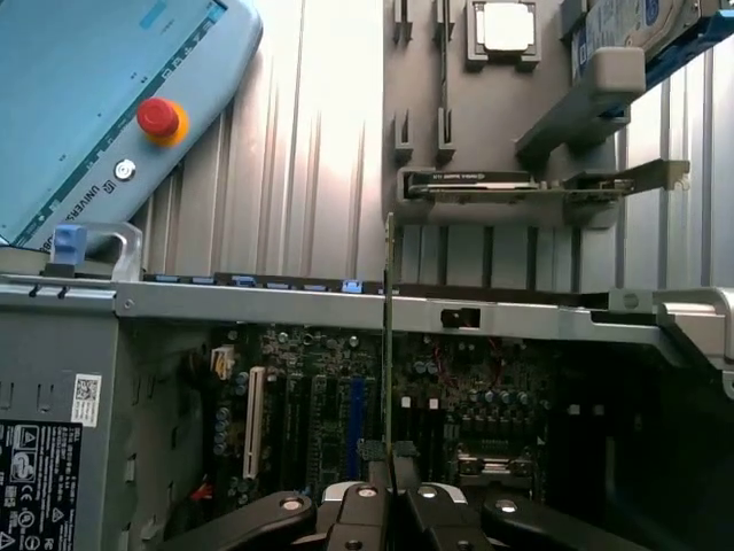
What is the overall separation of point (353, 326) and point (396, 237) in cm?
18.7

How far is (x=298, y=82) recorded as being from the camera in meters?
0.405

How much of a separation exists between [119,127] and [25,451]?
0.257 meters

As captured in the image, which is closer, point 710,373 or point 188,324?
point 710,373

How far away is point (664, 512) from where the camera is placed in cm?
30.1

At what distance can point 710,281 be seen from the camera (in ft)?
1.330

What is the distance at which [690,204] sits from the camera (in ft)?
1.343

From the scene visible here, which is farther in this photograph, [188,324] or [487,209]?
[487,209]

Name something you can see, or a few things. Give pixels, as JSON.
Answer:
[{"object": "ram", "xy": [389, 333]}]

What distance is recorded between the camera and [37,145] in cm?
36.7

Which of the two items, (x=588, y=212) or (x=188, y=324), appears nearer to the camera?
(x=188, y=324)

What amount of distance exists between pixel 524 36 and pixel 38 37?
0.412 metres

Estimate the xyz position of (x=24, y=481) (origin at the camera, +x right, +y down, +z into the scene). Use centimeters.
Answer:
(-17.0, 10.0, 22.2)

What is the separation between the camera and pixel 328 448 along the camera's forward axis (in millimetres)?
368

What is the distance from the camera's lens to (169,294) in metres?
0.224

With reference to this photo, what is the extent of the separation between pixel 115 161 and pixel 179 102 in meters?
0.070

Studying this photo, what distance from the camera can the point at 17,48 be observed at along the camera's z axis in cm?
37.4

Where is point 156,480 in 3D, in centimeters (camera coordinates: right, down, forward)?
(-13.3, 12.7, 28.4)
